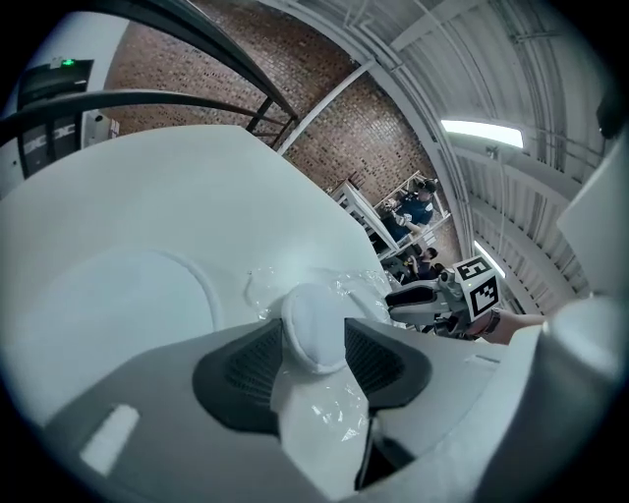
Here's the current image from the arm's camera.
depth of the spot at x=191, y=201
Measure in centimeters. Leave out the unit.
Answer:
12.2
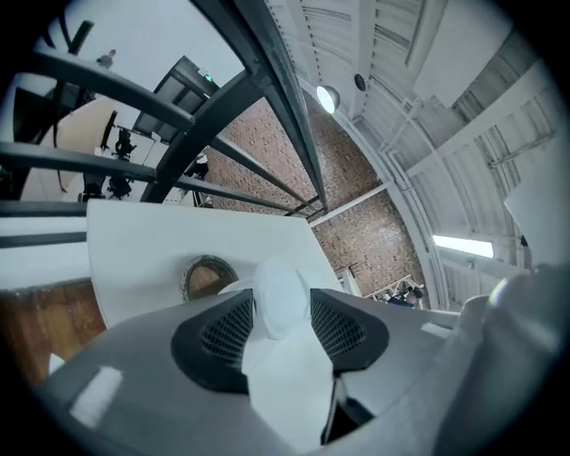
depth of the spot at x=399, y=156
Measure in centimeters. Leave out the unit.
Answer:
211.6
